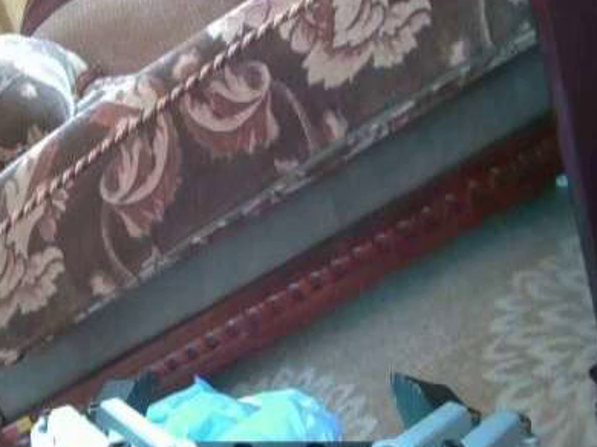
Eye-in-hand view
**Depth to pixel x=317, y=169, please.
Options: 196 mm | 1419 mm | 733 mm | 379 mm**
733 mm

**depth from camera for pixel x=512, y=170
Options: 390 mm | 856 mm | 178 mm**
856 mm

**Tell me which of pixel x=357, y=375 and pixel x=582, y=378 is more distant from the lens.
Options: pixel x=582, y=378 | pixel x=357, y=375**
pixel x=357, y=375

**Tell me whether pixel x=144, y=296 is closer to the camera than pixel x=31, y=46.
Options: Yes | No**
Yes

